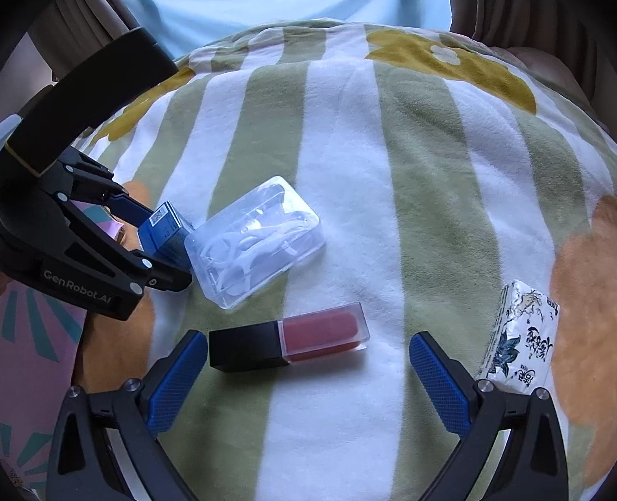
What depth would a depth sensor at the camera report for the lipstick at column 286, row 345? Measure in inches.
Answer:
~4.3 inches
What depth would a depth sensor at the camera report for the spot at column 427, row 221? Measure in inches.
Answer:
~5.5 inches
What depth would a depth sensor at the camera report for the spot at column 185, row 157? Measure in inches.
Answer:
~8.6 inches
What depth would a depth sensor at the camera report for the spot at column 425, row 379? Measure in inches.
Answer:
~3.4 inches
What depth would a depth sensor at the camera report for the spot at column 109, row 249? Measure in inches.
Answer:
~3.6 inches
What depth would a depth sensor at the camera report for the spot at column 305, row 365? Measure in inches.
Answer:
~4.6 inches
